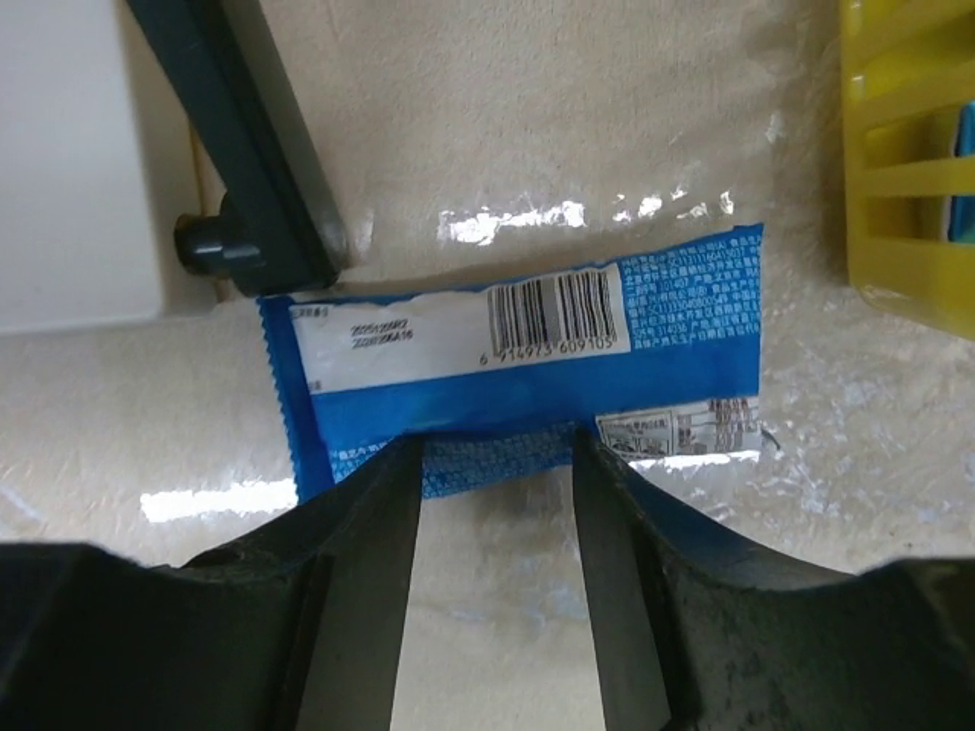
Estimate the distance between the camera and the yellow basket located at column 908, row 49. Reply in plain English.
I'd estimate 11.3 cm.
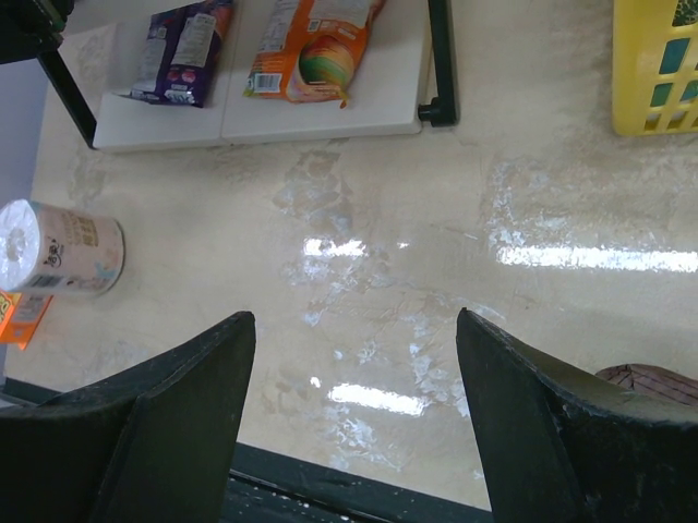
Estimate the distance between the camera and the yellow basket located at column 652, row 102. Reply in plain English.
I'd estimate 26.0 cm.
